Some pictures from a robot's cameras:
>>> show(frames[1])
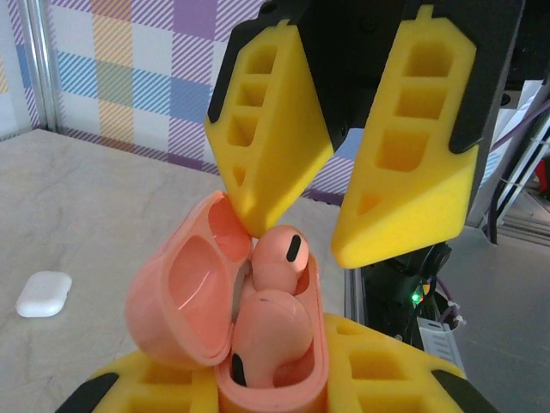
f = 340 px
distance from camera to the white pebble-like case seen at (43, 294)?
0.365 meters.
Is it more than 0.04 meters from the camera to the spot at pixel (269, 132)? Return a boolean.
True
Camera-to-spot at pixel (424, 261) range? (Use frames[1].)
0.402 meters.
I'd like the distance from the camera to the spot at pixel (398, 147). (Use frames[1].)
0.083 meters.
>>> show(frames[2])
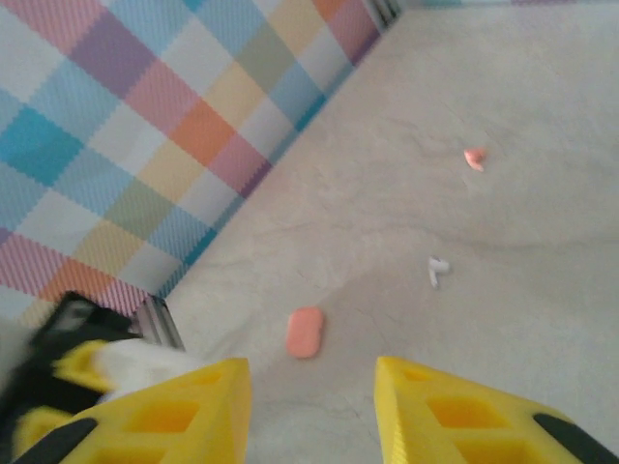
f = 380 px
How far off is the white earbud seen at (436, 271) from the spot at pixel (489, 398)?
0.352 meters.
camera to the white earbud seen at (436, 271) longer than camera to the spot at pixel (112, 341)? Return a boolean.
True
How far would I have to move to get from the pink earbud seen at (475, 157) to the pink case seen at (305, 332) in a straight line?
0.285 meters.
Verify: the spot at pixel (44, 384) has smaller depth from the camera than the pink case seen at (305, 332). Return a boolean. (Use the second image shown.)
True
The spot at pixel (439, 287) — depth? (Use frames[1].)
0.532 meters.
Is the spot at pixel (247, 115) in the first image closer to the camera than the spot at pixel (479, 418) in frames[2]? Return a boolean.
False
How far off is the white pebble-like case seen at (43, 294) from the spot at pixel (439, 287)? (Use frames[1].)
0.544 meters.
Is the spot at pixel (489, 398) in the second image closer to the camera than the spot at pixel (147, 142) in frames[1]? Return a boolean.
True
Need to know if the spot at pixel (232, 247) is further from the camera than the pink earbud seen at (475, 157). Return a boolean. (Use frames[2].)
True
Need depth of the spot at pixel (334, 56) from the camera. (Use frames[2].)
0.742 meters.
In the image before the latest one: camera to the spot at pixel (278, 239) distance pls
0.089 meters.
